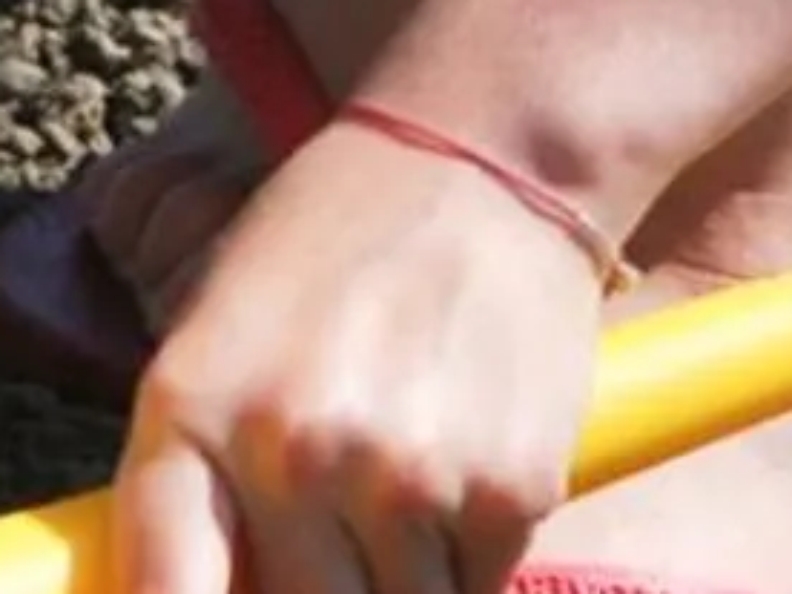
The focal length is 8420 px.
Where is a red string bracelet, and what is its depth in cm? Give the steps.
Position in the image: (503, 185)
Endpoints: (345, 99), (638, 271)
Size in pixels = sqrt((638 - 345)^2 + (271 - 99)^2) = 340 px
Real size: about 5.8 cm
Distance = focal length * real size / size in pixels = 8420 * 5.8 / 340 = 143.6 cm
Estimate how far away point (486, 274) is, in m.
1.425
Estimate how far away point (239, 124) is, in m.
1.830
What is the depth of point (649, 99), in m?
1.446
